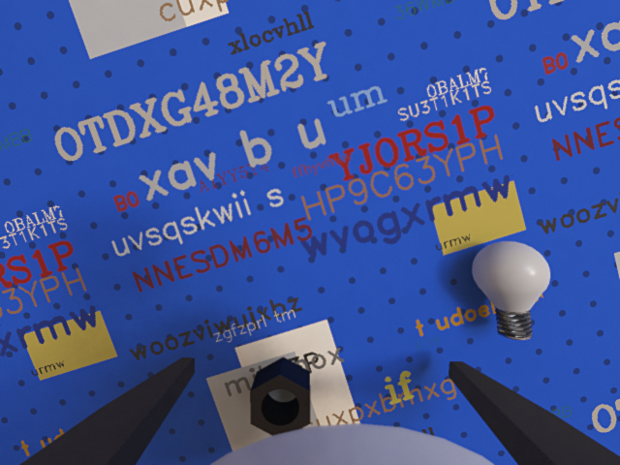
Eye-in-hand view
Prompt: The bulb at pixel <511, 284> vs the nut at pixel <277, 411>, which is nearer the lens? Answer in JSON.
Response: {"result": "bulb"}

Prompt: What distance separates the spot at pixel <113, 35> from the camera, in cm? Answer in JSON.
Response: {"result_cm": 10.8}

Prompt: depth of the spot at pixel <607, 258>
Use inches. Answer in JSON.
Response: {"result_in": 4.6}

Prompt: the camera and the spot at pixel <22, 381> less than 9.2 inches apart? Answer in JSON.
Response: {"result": true}

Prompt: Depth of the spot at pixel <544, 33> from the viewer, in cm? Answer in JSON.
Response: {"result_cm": 10.9}

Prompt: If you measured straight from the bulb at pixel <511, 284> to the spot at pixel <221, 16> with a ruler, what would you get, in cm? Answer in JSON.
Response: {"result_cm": 16.1}

